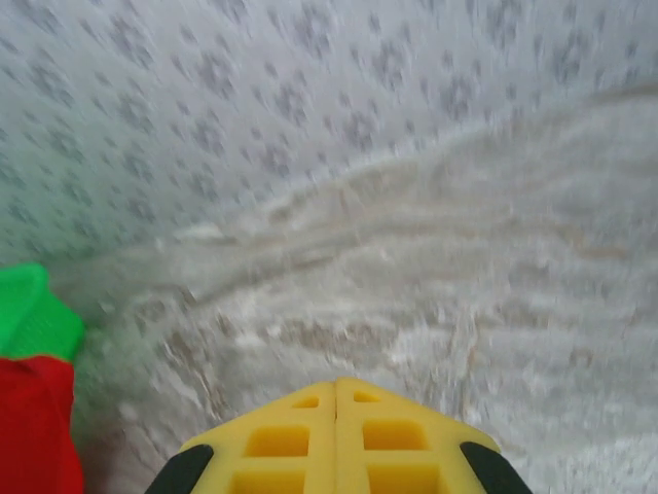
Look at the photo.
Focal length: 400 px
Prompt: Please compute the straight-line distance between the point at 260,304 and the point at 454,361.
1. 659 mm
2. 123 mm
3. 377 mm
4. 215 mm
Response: 4.

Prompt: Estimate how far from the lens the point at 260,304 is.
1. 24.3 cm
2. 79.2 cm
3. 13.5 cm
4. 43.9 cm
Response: 4.

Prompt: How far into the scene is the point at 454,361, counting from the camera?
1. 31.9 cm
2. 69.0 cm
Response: 1.

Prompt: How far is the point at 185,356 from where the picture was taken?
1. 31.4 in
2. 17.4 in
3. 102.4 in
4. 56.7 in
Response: 2.

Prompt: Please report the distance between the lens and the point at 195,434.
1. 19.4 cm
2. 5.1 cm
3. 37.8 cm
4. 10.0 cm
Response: 3.

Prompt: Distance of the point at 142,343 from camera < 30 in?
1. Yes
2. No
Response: 1.

